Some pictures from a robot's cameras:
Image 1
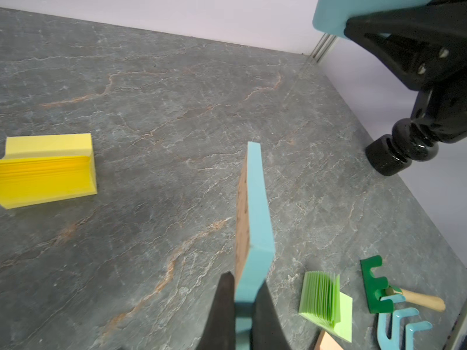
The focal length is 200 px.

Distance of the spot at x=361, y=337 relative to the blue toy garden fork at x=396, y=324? Approximately 7.2 cm
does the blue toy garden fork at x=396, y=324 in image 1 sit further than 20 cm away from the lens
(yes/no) Yes
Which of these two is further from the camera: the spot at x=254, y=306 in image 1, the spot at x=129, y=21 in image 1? The spot at x=129, y=21 in image 1
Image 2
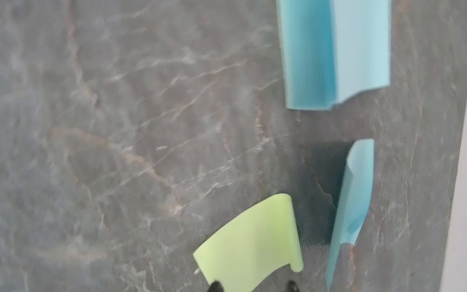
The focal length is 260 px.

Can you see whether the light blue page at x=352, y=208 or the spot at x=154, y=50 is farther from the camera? The light blue page at x=352, y=208
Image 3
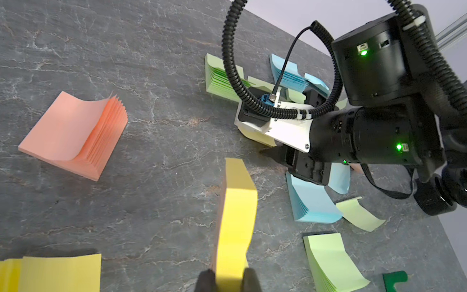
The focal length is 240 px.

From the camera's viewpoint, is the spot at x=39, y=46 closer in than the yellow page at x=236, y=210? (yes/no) No
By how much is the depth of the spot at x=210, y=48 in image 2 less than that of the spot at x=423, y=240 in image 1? 29.4 cm
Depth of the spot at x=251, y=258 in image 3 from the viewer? Approximately 30.6 cm
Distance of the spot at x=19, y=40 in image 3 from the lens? Approximately 27.0 cm
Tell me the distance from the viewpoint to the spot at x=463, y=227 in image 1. Approximately 46.8 cm
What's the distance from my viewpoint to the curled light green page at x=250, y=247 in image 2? Approximately 15.8 cm
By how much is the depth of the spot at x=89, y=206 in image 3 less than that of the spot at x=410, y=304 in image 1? 9.3 cm
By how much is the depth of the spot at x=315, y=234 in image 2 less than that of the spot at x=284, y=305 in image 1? 7.5 cm
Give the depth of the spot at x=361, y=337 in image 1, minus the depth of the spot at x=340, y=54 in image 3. 6.2 cm
